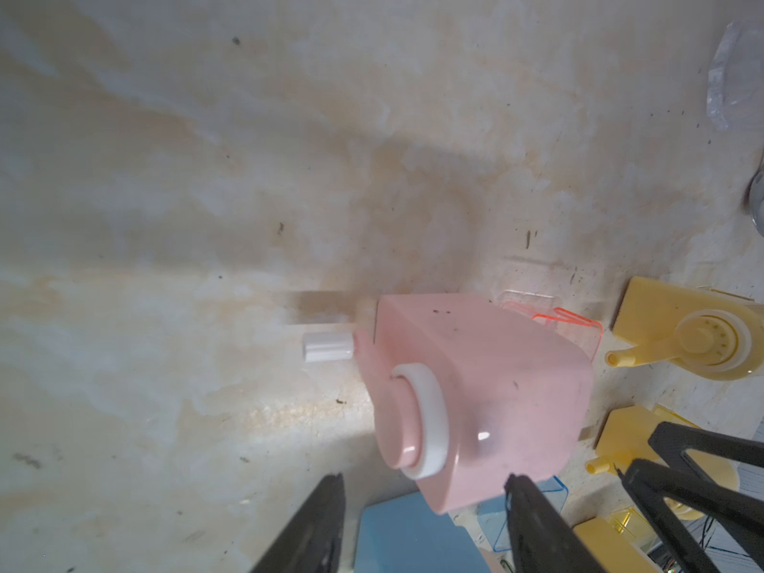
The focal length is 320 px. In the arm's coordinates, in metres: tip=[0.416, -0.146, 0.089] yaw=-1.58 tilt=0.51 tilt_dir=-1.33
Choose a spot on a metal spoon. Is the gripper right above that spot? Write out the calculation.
Metal spoon: pixel (760, 196)
Where the gripper would land: (404, 465)
Offset right in the image ~ 0.382 m
Offset up in the image ~ 0.060 m
Image right, in the arm's axes = (cos(yaw), sin(yaw)) = (cos(-1.58), sin(-1.58)) = (-0.009, -1.000)
Image up, in the arm's axes = (-sin(yaw), cos(yaw)) = (1.000, -0.009)
Move = offset right * image right + offset up * image up = 0.382 * (-0.009, -1.000) + 0.060 * (1.000, -0.009) = (0.057, -0.383) m
New position = tip + move = (0.416, -0.146) + (0.057, -0.383) = (0.473, -0.529) m
Length of the move = sqrt(0.057**2 + (-0.383)**2) = 0.387 m
Lined up (within 0.02 m)? 0.387 >= 0.02, so no
